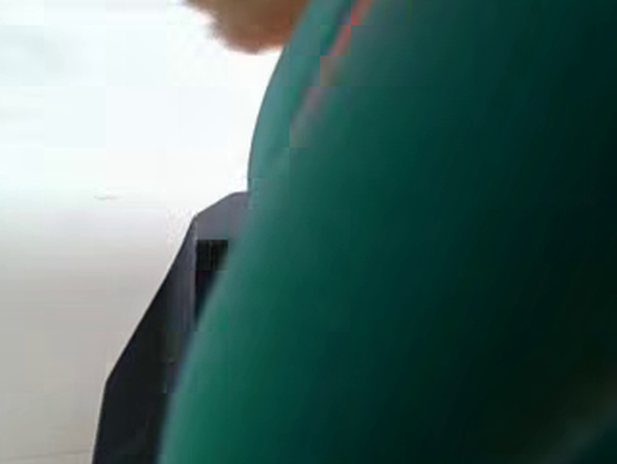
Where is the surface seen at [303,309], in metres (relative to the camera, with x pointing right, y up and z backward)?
(-0.001, -0.006, -0.059)

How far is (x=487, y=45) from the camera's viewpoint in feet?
0.161

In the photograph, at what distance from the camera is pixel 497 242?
5.4cm

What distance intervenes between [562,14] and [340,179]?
0.019 m

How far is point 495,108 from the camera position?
50mm

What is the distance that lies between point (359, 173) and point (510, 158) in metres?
0.010

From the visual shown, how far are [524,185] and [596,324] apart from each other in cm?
1.3

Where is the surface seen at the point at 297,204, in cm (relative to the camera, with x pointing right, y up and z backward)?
(-0.1, 0.2, -6.0)

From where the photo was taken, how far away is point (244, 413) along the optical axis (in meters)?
0.063

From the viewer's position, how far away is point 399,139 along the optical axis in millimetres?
53

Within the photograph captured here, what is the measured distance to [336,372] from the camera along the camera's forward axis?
0.191 ft

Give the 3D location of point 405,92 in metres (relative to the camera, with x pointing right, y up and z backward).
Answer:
(0.006, 0.009, -0.051)

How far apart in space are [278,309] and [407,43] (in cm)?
2.3

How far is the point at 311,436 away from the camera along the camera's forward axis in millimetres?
60

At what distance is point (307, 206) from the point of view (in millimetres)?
59

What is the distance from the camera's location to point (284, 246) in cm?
6.0
